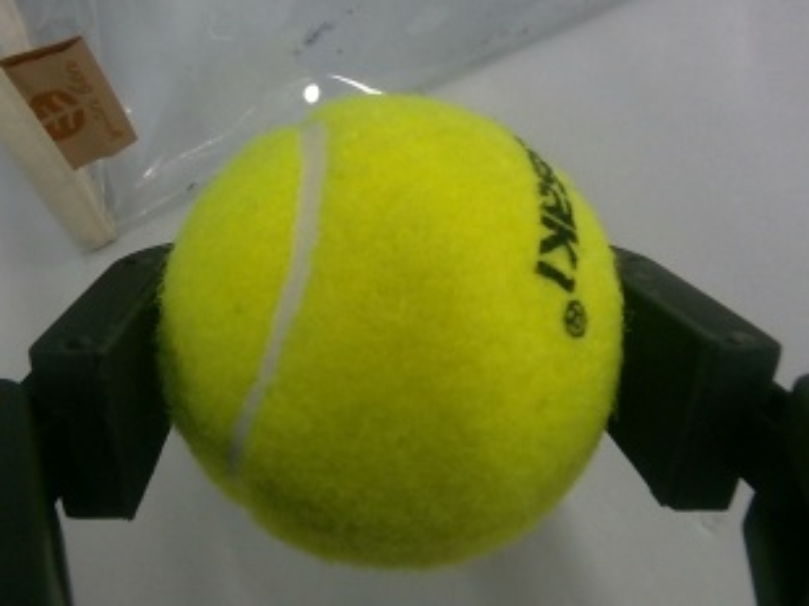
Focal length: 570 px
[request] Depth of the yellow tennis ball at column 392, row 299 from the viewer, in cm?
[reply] 6.4 centimetres
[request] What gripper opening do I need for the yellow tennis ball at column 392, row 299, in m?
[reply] 0.062 metres
